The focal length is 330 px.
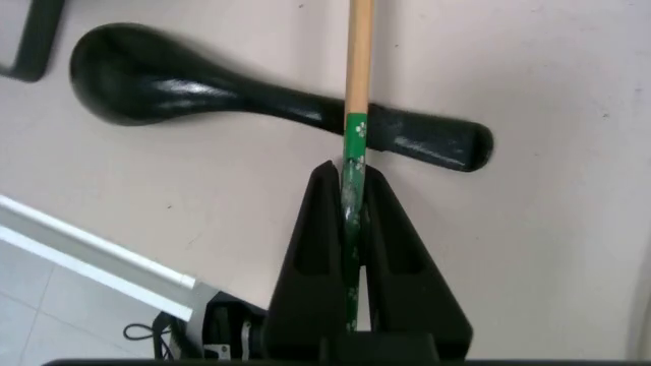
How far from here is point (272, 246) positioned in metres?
0.140

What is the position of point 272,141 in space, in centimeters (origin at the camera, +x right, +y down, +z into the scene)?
(-2.1, -1.8, 13.8)

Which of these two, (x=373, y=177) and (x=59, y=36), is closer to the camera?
(x=373, y=177)

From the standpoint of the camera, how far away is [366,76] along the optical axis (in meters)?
0.112

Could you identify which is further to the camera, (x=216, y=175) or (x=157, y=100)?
(x=216, y=175)

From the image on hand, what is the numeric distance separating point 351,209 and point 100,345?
4.076 feet

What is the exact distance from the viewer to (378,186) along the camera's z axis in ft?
0.379

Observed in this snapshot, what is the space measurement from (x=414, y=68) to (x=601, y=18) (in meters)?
0.075

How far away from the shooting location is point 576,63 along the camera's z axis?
129mm

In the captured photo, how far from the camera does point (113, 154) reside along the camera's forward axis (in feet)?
0.471

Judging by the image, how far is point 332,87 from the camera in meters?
0.136

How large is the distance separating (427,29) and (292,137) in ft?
0.230

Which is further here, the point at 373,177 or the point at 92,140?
the point at 92,140

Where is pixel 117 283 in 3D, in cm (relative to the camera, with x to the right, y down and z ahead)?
(-25.1, 12.2, 40.4)

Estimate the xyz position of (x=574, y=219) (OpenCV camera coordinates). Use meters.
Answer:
(0.102, 0.014, 0.132)

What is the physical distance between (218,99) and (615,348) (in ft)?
0.605

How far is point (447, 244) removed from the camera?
0.444 ft

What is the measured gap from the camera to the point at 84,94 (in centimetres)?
12.4

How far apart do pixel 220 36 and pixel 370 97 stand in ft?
0.223

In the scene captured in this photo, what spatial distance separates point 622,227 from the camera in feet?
0.428

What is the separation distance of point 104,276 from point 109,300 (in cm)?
73.3
